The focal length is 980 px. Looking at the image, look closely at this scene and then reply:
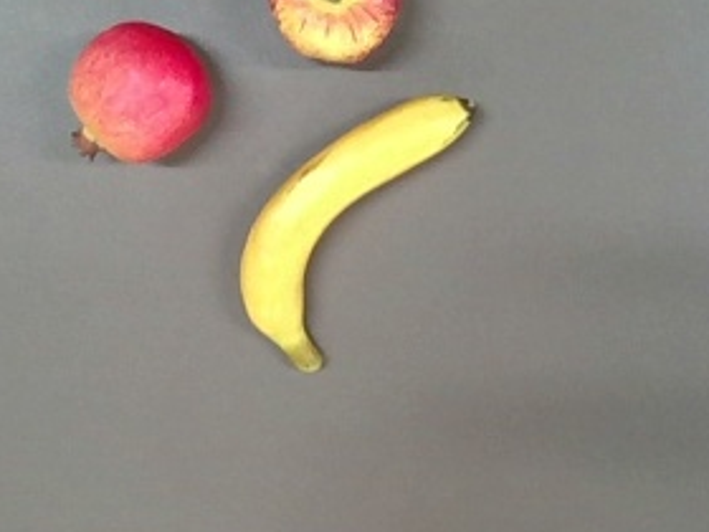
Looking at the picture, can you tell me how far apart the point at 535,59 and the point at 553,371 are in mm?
194

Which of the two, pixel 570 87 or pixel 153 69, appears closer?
pixel 153 69

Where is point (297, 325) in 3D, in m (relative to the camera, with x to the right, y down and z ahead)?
(-0.036, 0.037, 0.609)

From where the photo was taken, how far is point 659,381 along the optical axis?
0.629 meters

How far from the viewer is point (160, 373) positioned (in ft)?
2.091

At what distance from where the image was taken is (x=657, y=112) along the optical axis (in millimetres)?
604

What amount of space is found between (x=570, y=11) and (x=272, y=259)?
0.760 ft

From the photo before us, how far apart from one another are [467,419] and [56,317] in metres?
0.275

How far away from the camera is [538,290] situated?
0.623 meters

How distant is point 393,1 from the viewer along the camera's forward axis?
54.2 cm

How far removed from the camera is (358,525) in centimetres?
65.0

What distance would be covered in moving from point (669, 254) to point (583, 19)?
0.153 meters

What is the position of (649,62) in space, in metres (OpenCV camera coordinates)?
(0.177, -0.122, 0.600)

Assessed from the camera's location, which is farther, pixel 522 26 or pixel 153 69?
pixel 522 26

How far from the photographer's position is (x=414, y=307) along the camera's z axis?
627mm

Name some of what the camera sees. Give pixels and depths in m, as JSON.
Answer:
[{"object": "banana", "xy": [300, 219], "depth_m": 0.583}]

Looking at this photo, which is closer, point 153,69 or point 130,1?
point 153,69

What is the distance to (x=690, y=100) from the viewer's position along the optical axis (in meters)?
0.603
